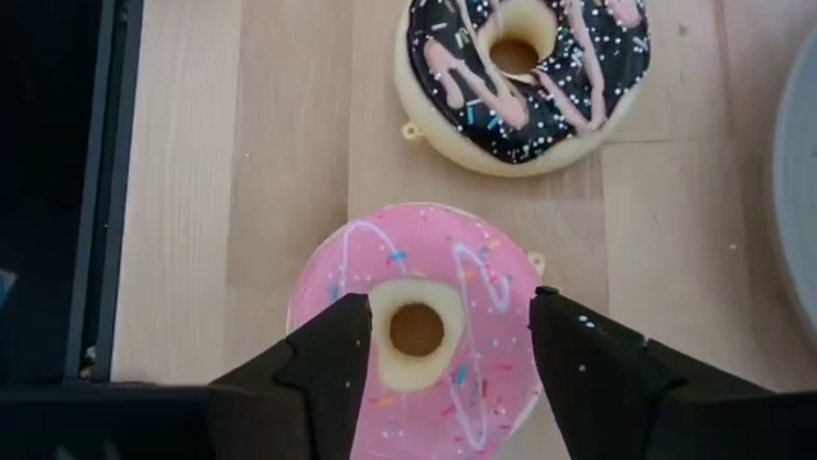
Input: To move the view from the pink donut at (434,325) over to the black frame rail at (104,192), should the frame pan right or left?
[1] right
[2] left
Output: [2] left
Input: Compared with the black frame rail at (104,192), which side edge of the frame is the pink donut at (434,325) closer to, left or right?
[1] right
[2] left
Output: [1] right
